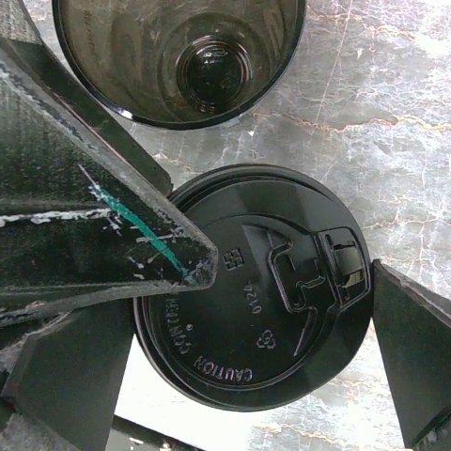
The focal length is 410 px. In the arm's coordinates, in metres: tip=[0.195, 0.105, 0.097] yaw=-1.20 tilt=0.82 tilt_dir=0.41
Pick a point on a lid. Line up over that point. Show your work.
Lid: at (247, 340)
Spot straight below the gripper: (253, 272)
Offset right in the image ≈ -0.001 m
Offset up in the image ≈ -0.019 m
Image right, in the arm's axes = (cos(yaw), sin(yaw)) = (cos(-1.20), sin(-1.20)) = (0.362, -0.932)
Image up, in the arm's axes = (-sin(yaw), cos(yaw)) = (0.932, 0.362)
Move = offset right × image right + offset up × image up = -0.001 × (0.362, -0.932) + (-0.019) × (0.932, 0.362) = (-0.018, -0.006) m
New position = tip + move = (0.195, 0.105) + (-0.018, -0.006) = (0.177, 0.099) m
Length of the move = √((-0.018)² + (-0.006)²) = 0.019 m
Lined up already (within 0.02 m)? 0.019 < 0.02, so yes
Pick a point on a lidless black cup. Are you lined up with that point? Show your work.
Lidless black cup: at (178, 61)
Spot straight below the gripper: (253, 272)
Offset right in the image ≈ -0.048 m
Offset up in the image ≈ 0.106 m
Image right, in the arm's axes = (cos(yaw), sin(yaw)) = (cos(-1.20), sin(-1.20)) = (0.362, -0.932)
Image up, in the arm's axes = (-sin(yaw), cos(yaw)) = (0.932, 0.362)
Move = offset right × image right + offset up × image up = -0.048 × (0.362, -0.932) + 0.106 × (0.932, 0.362) = (0.081, 0.083) m
New position = tip + move = (0.195, 0.105) + (0.081, 0.083) = (0.276, 0.188) m
Length of the move = √(0.081² + 0.083²) = 0.116 m
Lined up (within 0.02 m)? 0.116 ≥ 0.02, so no
